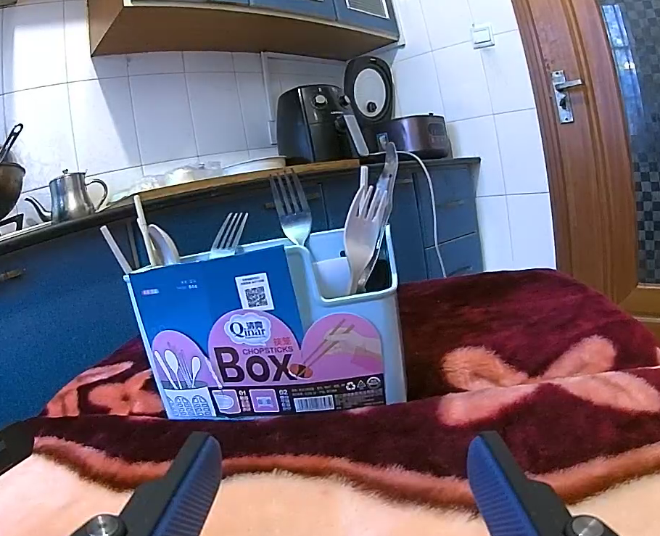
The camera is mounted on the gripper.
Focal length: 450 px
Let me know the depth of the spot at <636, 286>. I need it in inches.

~47.7 inches

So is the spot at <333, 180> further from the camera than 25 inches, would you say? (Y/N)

Y

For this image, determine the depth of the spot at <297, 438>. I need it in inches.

~10.0 inches

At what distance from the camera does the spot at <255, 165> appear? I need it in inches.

~46.9 inches

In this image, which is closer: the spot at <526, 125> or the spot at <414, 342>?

the spot at <414, 342>

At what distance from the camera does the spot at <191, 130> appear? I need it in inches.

~52.7 inches

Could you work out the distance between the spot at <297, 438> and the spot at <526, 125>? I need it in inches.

~57.4 inches

